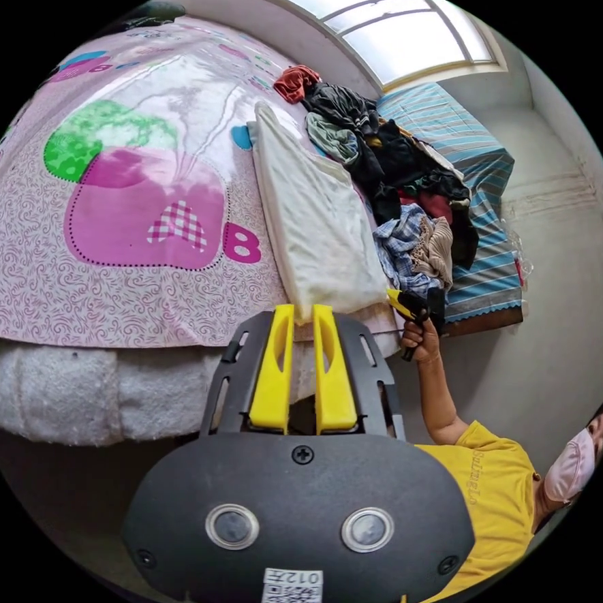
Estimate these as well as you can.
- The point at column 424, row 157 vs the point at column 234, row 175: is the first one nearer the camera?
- Nope
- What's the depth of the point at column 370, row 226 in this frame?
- 0.644 m
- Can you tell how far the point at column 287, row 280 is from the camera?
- 0.230 m
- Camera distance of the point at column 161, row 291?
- 0.128 m
